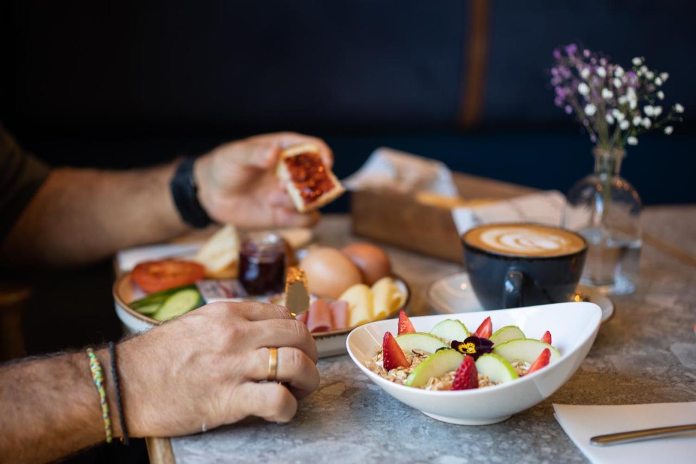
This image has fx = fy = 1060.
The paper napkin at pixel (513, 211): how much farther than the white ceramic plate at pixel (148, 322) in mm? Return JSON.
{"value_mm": 243}
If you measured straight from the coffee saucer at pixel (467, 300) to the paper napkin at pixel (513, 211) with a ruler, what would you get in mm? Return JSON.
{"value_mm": 194}
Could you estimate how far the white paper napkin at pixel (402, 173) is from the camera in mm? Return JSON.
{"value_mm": 1204}
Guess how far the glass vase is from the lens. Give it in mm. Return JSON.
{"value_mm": 972}
